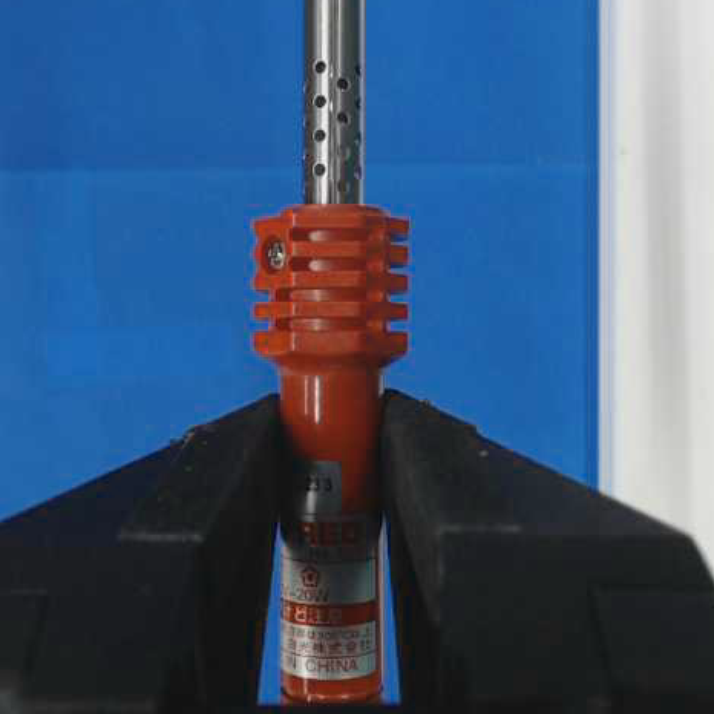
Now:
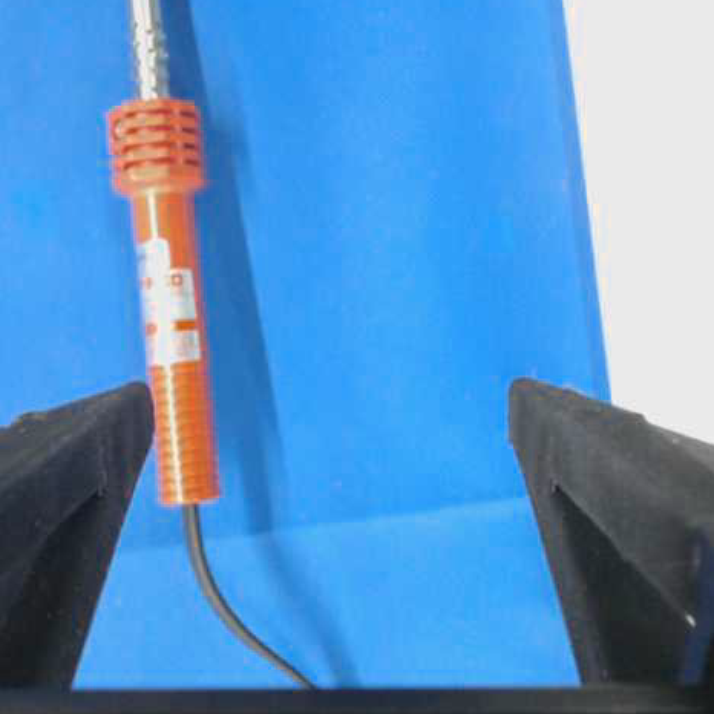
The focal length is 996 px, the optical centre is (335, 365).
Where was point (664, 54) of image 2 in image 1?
out of view
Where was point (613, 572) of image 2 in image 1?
on the gripper
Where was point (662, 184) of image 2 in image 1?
out of view
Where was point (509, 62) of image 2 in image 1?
out of view
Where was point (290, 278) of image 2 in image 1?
out of view
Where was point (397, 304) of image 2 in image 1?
out of view
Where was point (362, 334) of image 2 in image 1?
out of view
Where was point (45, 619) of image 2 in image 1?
on the gripper
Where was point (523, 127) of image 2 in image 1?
out of view
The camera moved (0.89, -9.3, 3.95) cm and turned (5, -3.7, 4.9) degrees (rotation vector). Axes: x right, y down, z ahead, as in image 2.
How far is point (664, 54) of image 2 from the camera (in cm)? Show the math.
In image 1: out of view, so can't triangulate
Depth by eye: about 28.9 cm
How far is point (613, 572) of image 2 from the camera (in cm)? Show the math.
In image 1: it moves with the camera, so can't triangulate
Depth by eye: about 12.5 cm
